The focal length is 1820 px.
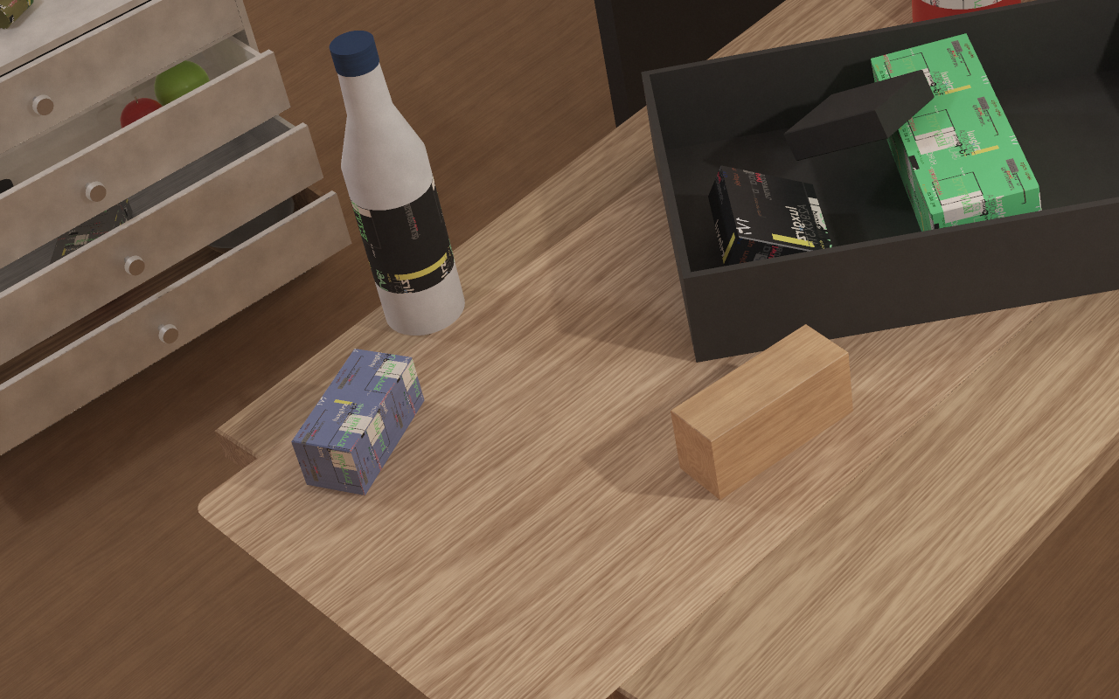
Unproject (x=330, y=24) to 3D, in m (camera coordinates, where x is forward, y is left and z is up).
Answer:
(3.460, 0.434, 0.617)

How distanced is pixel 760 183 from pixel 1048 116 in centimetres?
25.0

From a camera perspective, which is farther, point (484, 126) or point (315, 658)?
point (484, 126)

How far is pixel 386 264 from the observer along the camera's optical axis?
4.224ft

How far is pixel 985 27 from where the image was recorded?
4.580ft

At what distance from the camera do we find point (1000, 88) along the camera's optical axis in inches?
56.42

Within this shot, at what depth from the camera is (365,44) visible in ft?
3.923

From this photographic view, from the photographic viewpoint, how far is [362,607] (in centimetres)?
113.6

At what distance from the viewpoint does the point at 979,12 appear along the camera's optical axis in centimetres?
139.0

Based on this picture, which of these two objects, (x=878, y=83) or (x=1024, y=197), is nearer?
(x=1024, y=197)

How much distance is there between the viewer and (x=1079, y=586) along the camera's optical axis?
215.9cm

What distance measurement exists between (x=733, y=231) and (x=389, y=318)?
26.0cm

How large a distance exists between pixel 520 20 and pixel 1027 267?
223.7 centimetres

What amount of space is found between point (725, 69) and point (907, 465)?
0.394m

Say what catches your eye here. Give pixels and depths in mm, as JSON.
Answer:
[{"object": "box", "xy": [859, 115], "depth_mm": 1282}, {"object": "block", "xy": [762, 411], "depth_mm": 1136}]

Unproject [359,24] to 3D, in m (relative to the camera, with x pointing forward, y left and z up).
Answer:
(3.445, 0.378, 0.616)

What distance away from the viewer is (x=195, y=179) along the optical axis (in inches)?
106.69

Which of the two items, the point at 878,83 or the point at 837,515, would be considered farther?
the point at 878,83
